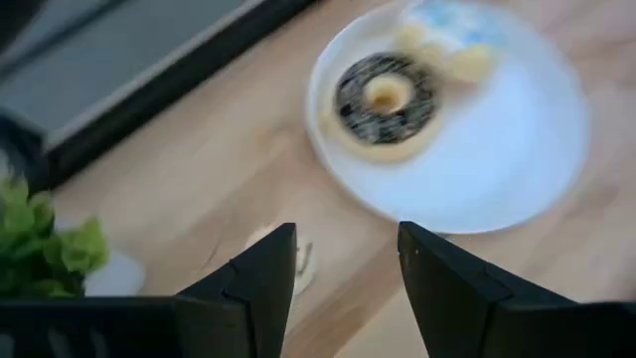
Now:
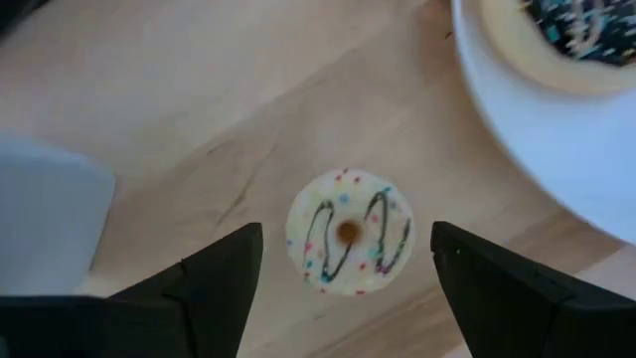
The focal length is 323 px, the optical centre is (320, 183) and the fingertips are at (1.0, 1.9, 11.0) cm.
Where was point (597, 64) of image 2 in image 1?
[382, 144]
